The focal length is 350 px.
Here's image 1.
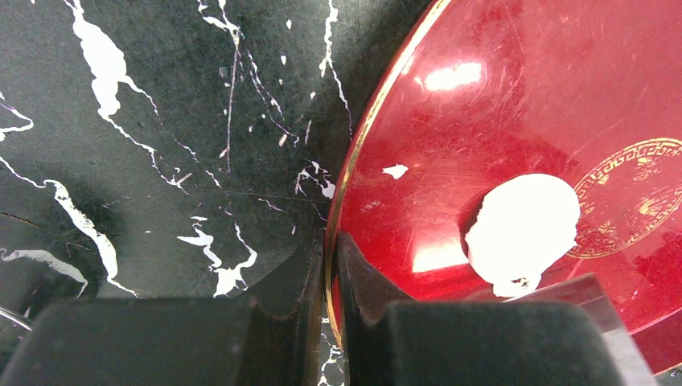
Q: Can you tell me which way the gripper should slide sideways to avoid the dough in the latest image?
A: left
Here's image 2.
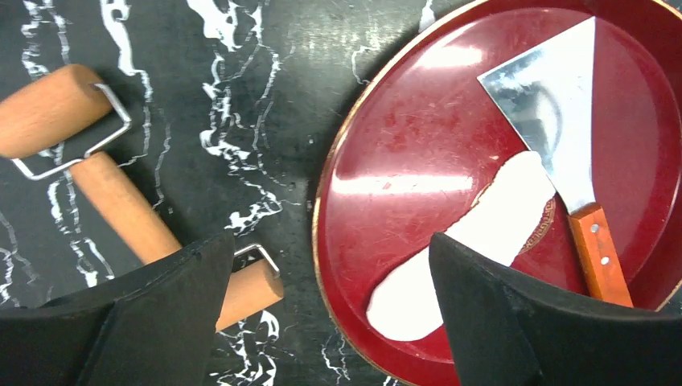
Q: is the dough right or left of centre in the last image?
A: right
